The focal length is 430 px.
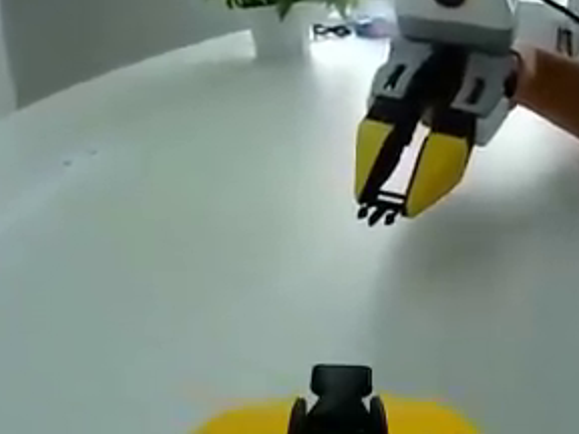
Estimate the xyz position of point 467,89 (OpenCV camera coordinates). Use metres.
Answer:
(0.104, -0.075, 0.228)

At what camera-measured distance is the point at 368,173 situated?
0.752 feet

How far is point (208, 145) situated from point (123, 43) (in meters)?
2.468

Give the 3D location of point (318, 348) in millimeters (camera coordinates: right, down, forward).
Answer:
(13, 62, 195)

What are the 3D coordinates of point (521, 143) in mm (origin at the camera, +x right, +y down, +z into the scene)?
(235, -74, 384)

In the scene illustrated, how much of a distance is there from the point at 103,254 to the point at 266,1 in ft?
2.279

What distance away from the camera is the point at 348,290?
229 mm

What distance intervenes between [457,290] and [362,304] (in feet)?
0.173

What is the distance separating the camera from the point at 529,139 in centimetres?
39.3

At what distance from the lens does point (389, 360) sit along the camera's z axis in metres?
0.183

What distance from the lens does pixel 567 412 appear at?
137mm

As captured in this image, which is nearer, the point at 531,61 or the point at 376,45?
the point at 531,61

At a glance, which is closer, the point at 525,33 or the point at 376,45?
the point at 376,45

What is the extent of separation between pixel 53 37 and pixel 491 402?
10.658ft

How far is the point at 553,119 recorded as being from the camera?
32.5 cm

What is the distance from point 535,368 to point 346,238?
145 mm

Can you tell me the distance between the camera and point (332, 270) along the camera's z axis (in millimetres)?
247

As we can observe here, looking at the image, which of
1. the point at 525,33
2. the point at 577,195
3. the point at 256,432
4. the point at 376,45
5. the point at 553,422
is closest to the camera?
the point at 256,432

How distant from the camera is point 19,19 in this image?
2396mm

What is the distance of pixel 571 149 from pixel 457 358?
31.0 cm

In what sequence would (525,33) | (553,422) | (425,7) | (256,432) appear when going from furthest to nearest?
(525,33) > (425,7) > (553,422) > (256,432)

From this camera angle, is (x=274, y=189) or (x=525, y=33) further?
(x=525, y=33)

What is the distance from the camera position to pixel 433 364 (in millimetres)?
176
